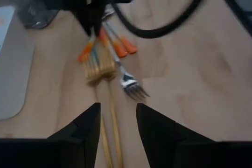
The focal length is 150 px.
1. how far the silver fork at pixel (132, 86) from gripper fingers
Looks like 14 centimeters.
